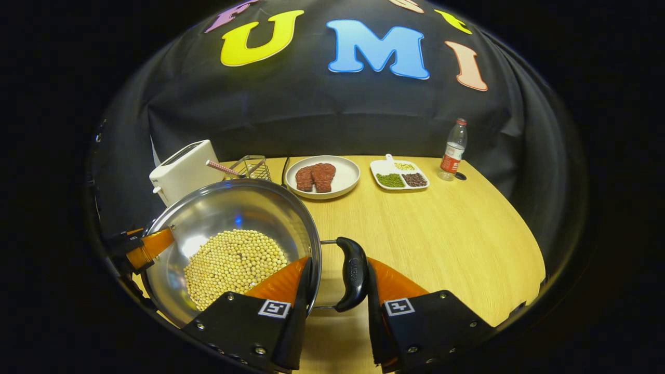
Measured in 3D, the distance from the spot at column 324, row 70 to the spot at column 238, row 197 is 493 mm.
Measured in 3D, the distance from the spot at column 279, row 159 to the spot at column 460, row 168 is 694 mm.
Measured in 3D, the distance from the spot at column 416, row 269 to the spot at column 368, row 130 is 491 mm.
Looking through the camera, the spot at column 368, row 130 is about 531 mm away.
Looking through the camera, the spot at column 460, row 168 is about 506 mm away.
